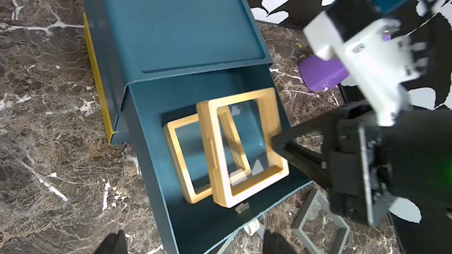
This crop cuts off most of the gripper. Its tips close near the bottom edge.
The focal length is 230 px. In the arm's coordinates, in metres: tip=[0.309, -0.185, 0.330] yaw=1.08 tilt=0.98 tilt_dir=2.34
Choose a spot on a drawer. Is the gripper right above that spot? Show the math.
Drawer: pixel (170, 0)
Where the gripper would land: (114, 233)
Error right in the image ≈ 0.003 m
Error up in the image ≈ 0.221 m
Image right, in the arm's axes = (cos(yaw), sin(yaw)) = (cos(1.08), sin(1.08)) = (0.471, 0.882)
Image up, in the arm's axes = (-sin(yaw), cos(yaw)) = (-0.882, 0.471)
Move = error right · image right + error up · image up = 0.003 · (0.471, 0.882) + 0.221 · (-0.882, 0.471) = (-0.194, 0.107) m
Target = tip + move = (0.309, -0.185) + (-0.194, 0.107) = (0.115, -0.078) m
Length of the move = √((-0.194)² + 0.107²) = 0.222 m
Lined up (within 0.02 m)? 0.222 ≥ 0.02, so no
